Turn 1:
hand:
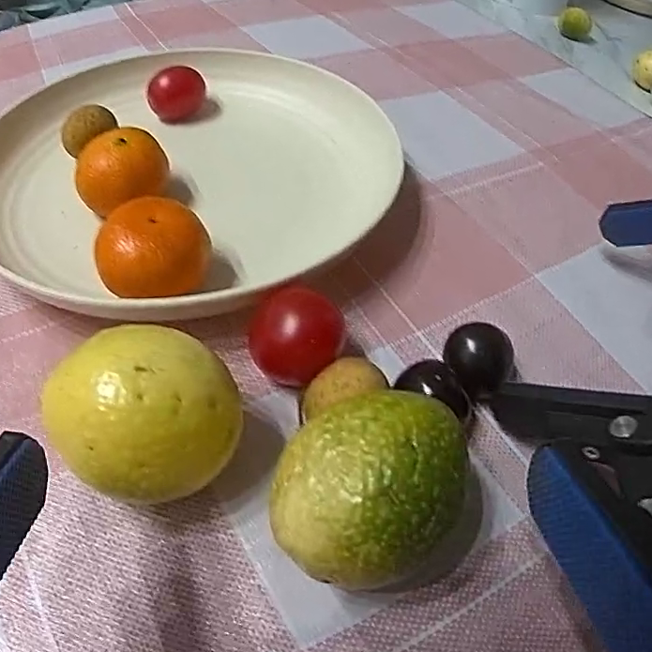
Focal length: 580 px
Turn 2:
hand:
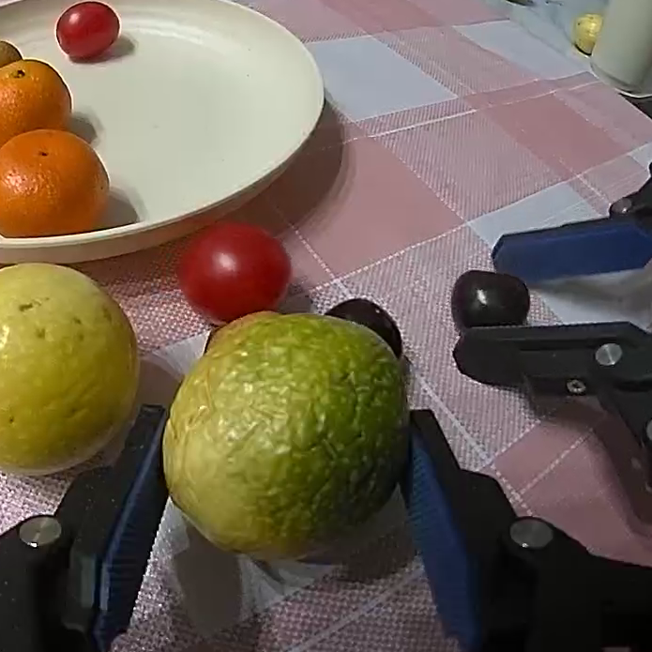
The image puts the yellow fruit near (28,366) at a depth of 10.4 cm.
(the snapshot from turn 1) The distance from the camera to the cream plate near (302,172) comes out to 26.5 cm.
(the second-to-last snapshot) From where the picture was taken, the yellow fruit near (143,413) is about 12.6 cm away.
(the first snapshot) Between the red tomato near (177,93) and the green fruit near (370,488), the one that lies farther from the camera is the red tomato.
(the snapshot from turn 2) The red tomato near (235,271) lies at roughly 14.4 cm from the camera.
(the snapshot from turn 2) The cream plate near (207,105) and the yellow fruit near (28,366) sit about 16.5 cm from each other.
